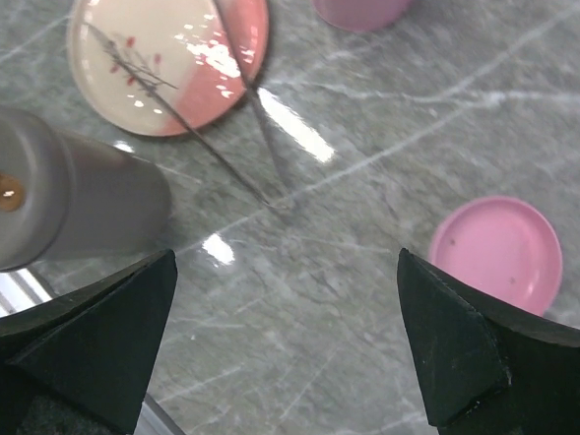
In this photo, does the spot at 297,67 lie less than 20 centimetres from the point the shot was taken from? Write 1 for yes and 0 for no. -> 0
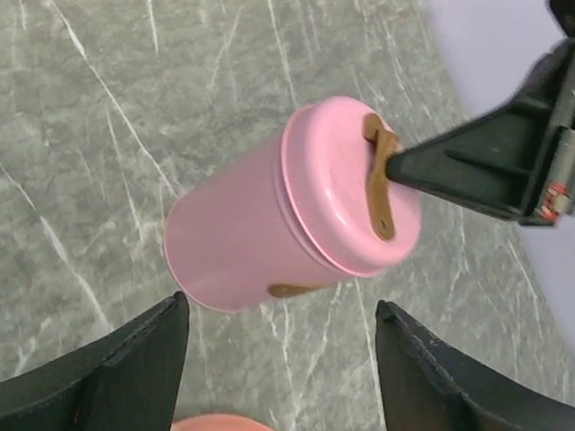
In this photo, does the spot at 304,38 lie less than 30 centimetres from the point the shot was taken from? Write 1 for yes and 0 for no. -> 0
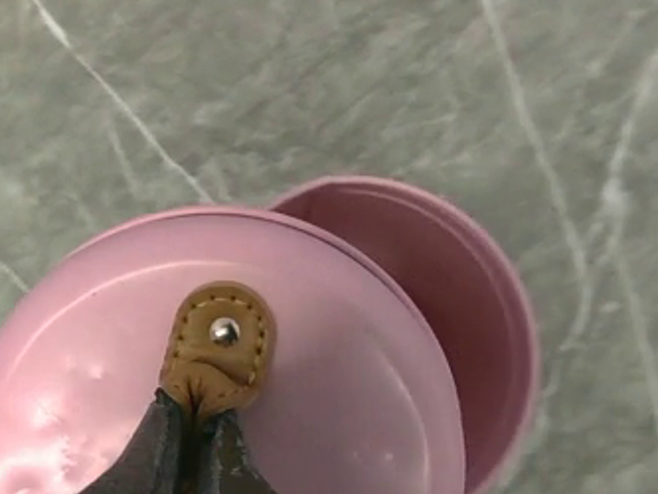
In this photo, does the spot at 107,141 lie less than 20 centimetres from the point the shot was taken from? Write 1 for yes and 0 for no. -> 0
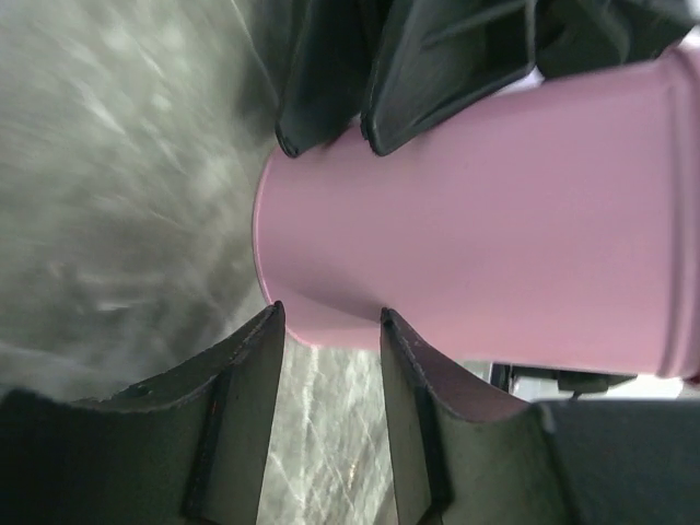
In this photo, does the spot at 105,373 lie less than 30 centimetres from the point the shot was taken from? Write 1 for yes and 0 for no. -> 1
